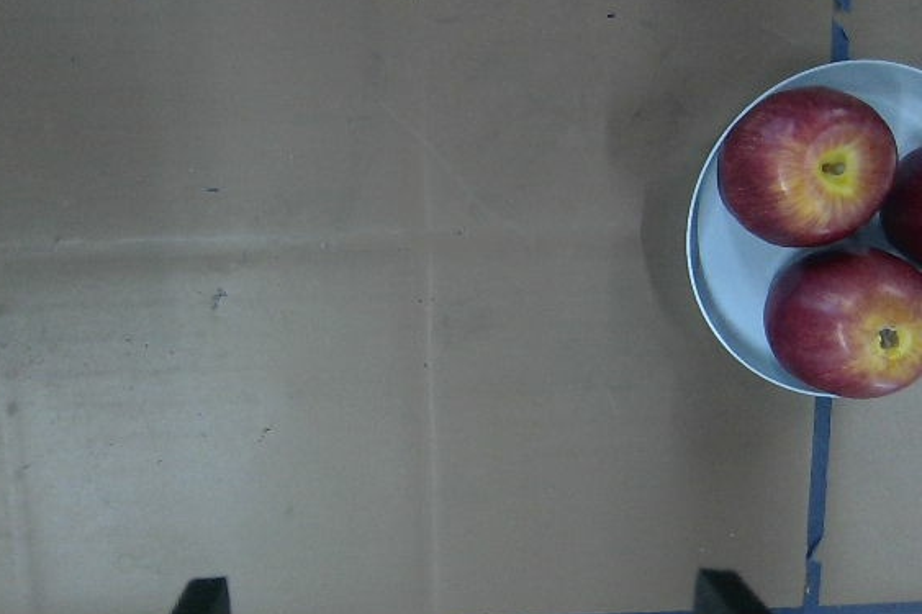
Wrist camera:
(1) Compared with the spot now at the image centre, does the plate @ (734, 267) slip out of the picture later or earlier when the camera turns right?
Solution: Later
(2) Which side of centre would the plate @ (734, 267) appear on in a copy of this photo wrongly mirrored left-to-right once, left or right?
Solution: Left
